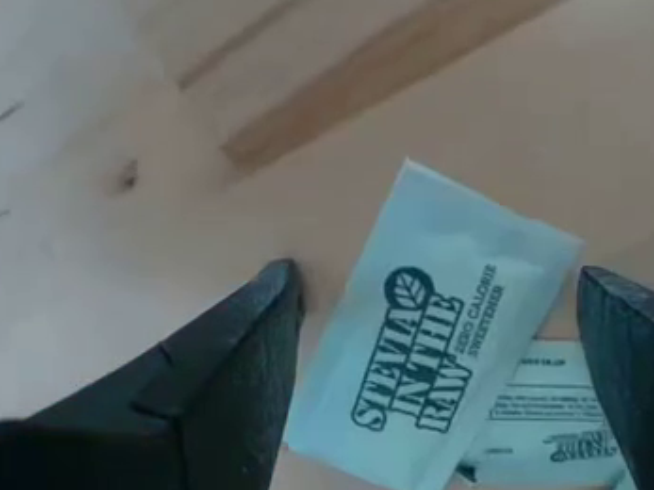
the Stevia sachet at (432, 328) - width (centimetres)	3.5
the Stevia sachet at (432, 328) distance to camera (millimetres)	112
